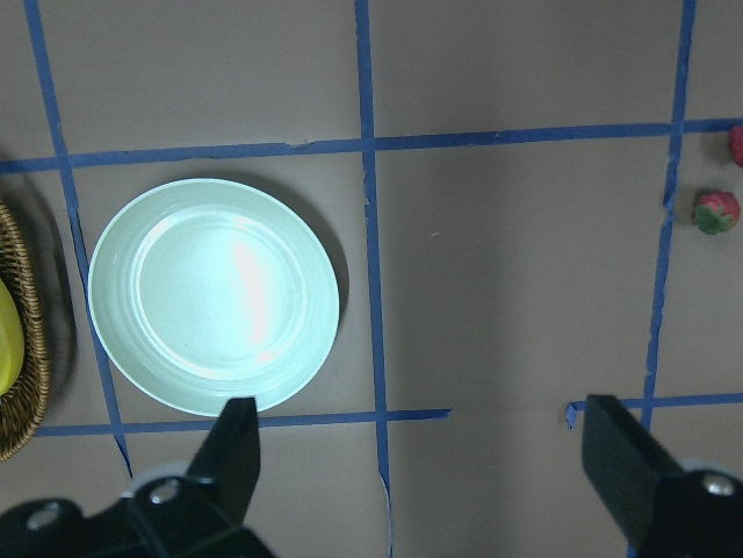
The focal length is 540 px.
Input: what sideways move puts the gripper in line with the plate at (213, 287)? (Unit: cm) Roughly is fine.
Output: left: 15 centimeters
Input: Depth to the plate at (213, 287), please. (Unit: cm) Roughly is fine.
Output: 44 centimeters
